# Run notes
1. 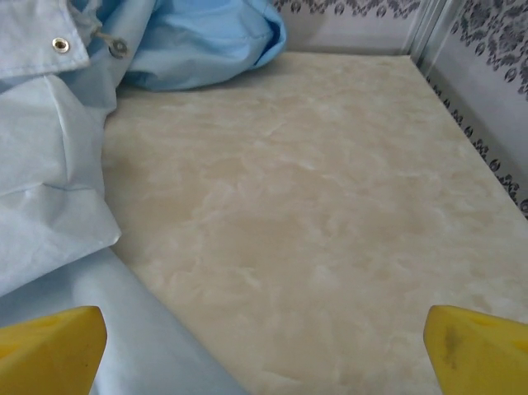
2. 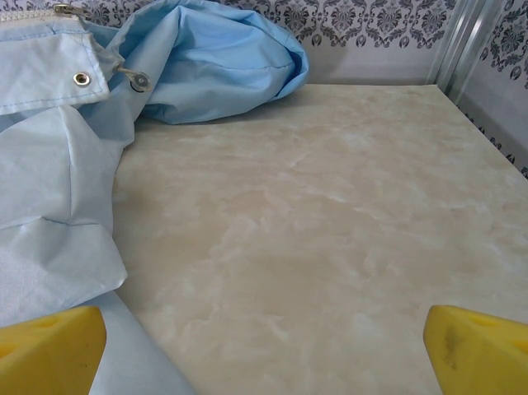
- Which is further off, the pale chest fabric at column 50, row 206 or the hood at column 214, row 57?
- The hood
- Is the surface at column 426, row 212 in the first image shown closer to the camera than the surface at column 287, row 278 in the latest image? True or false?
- False
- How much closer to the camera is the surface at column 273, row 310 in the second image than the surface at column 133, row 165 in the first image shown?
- 84 mm
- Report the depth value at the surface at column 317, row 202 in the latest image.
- About 259 mm
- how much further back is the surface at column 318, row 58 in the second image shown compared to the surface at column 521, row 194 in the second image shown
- About 163 mm
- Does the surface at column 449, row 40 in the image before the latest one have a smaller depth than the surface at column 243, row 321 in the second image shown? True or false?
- False
